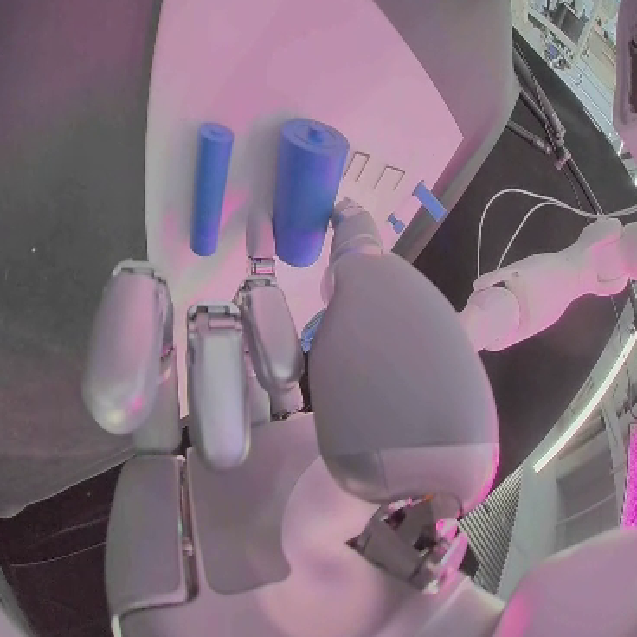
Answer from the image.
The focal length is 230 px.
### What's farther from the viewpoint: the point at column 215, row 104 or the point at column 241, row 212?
The point at column 241, row 212.

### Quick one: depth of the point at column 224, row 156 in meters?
About 0.075m from the camera.

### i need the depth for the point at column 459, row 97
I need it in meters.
Roughly 0.187m.

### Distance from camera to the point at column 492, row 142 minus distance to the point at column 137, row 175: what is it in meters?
The gap is 0.392m.

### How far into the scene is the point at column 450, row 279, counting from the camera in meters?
Close to 0.729m.

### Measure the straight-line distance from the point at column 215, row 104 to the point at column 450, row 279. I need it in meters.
Best guess: 0.827m.

